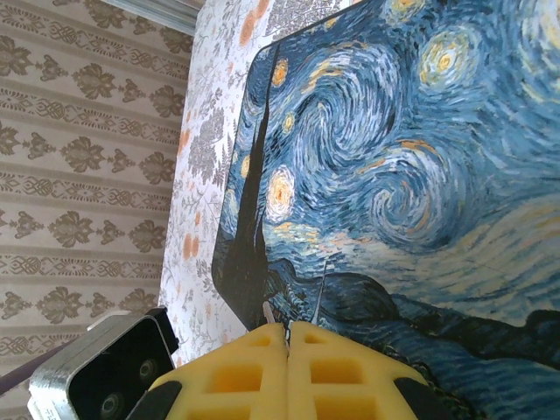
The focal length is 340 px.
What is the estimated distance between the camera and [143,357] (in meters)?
0.14

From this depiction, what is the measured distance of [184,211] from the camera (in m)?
0.55

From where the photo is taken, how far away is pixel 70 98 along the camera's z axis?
627 millimetres

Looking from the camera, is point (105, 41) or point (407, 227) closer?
point (407, 227)

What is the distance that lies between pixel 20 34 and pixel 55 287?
1.477 ft

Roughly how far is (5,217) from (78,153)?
161 millimetres

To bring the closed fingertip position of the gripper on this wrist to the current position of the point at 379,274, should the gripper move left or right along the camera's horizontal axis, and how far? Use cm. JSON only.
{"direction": "right", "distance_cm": 2.6}

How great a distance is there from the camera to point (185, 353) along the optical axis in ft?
1.49

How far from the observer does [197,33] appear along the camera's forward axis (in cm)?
63.3

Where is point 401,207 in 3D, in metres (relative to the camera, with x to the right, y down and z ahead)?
(0.033, -0.001, 0.094)

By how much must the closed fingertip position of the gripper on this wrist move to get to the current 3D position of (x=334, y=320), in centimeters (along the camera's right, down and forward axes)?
(1.5, -0.1, 1.4)

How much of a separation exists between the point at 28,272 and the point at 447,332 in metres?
0.72

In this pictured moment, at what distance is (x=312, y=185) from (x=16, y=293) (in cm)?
68.4

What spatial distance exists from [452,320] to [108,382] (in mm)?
121

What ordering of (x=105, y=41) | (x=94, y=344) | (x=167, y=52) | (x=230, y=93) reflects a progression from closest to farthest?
(x=94, y=344)
(x=230, y=93)
(x=105, y=41)
(x=167, y=52)

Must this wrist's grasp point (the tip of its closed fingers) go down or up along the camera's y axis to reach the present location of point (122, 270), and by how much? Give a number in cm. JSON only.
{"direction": "down", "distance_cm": 8.6}

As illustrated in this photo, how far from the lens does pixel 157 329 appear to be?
0.490 feet

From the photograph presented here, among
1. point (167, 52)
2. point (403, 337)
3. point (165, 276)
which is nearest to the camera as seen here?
point (403, 337)

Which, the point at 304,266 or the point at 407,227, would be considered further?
the point at 304,266

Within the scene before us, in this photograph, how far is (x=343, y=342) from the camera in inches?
3.05

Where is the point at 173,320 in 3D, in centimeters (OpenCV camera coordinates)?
(-16.7, 17.0, 52.2)

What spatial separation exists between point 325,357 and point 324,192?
0.06 meters

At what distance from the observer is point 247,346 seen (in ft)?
0.25

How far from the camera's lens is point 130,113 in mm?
679

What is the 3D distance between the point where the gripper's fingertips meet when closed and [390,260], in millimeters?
36

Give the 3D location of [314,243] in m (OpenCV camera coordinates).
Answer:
(0.011, 0.012, 0.122)

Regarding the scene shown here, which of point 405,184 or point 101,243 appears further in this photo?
point 101,243
